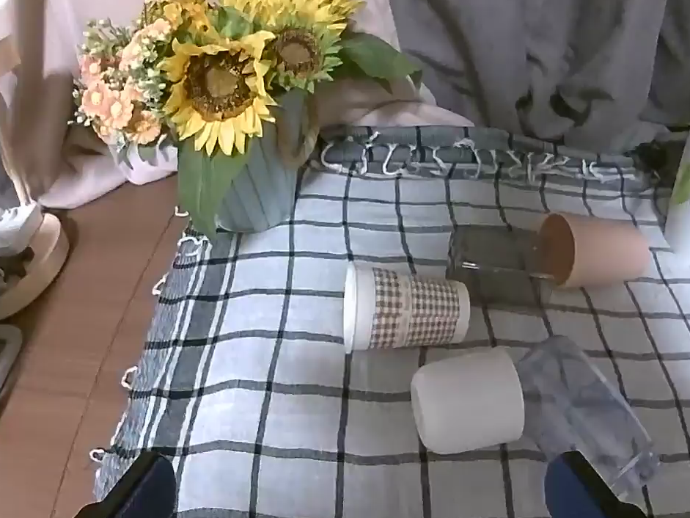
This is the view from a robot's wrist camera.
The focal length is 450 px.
Treating the picture as a map oriented with south at the top, which is further south: the white cup at [468, 400] or the pink cup at [593, 249]? The pink cup
Suppose the pink cup at [593, 249] and a cup placed at the exact middle of the image trade positions. Which way does the cup travel, right or left? Right
In a per-half count of items, which half's total, right or left, does the smoky grey cup at [494, 263] not add to? Left
With one ping from a sonar on the camera, would it pick up the echo off the white cup at [468, 400] before the one off the smoky grey cup at [494, 263]? Yes
